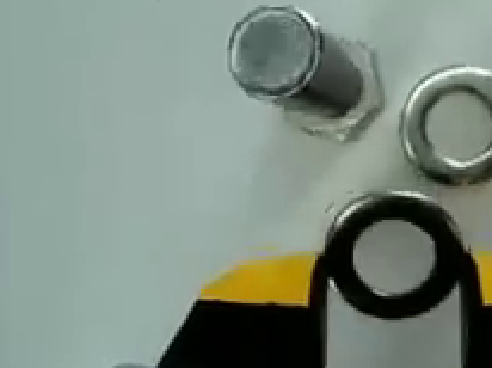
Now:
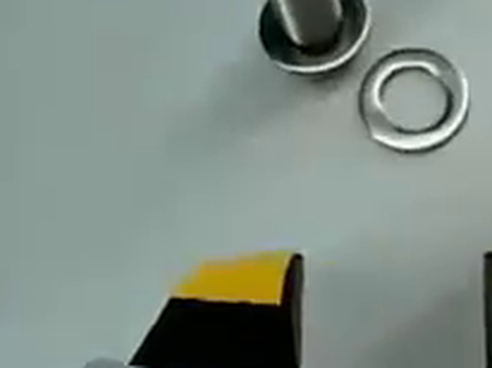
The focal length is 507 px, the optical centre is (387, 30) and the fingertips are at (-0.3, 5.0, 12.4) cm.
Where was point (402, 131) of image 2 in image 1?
[455, 161]
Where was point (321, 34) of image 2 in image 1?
[345, 97]
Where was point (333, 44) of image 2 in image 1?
[357, 99]
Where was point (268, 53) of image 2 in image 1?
[298, 120]
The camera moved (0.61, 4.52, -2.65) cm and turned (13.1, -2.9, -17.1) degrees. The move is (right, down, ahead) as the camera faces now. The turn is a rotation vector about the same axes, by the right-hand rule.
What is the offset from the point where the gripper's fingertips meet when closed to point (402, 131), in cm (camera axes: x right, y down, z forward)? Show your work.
Same point in image 1: (455, 161)
Lens distortion: small
Corrected for the turn = (455, 161) rotated by (-13.1, 2.9, 17.1) degrees = (424, 315)
Disparity in y = 315 - 131 = 184 px
Pixels from centre = 315 - 30 = 285 px
Depth = (focal length * move down - pixels from centre * move ahead) / disparity = (507 * 4.52 - 285 * (-2.65)) / 184 = (2291.64 - (-755.25)) / 184 = 3046.89 / 184 = 16.6 cm
Right of the camera = (x - centre x) * depth / focal length = (402 - 387) * 16.6 / 507 = 0.5 cm
Down from the camera = (y - centre y) * depth / focal length = (131 - 30) * 16.6 / 507 = 3.3 cm
Offset = (right, down, depth) - fingertips = (0.5, 3.3, 16.6) - (-0.3, 5.0, 12.4) = (0.8, -1.7, 4.2) cm
Between the fingers? no
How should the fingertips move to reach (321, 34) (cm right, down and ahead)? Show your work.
Same point in image 1: (345, 97)
Lens distortion: small
Corrected for the turn = (345, 97) rotated by (-13.1, 2.9, 17.1) degrees = (332, 206)
Disparity in y = 206 - 34 = 172 px
Pixels from centre = 206 - 30 = 176 px
Depth = (focal length * move down - pixels from centre * move ahead) / disparity = (507 * 4.52 - 176 * (-2.65)) / 172 = (2291.64 - (-466.4)) / 172 = 2758.04 / 172 = 16.0 cm
Right of the camera = (x - centre x) * depth / focal length = (321 - 387) * 16.0 / 507 = -2.1 cm
Down from the camera = (y - centre y) * depth / focal length = (34 - 30) * 16.0 / 507 = 0.1 cm
Offset = (right, down, depth) - fingertips = (-2.1, 0.1, 16.0) - (-0.3, 5.0, 12.4) = (-1.8, -4.9, 3.6) cm
Between the fingers? no
